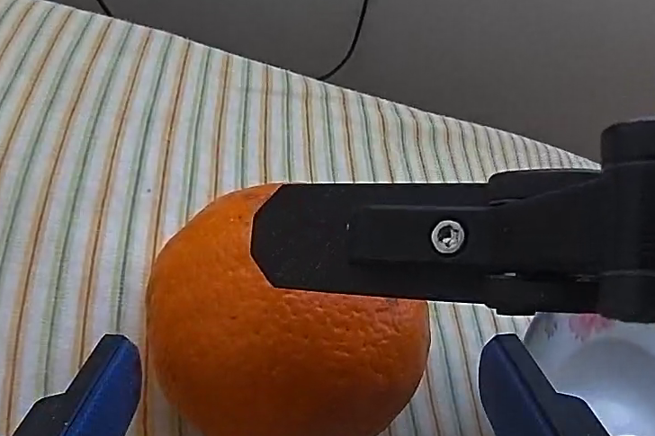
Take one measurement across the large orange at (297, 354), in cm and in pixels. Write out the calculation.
Actual span ≈ 6.7 cm
Endpoints: (162, 249), (387, 425)
Span in the image = √((387 - 162)² + (425 - 249)²) = 286 px
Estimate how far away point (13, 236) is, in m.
0.152
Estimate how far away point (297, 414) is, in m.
0.112
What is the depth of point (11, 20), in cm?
20.3
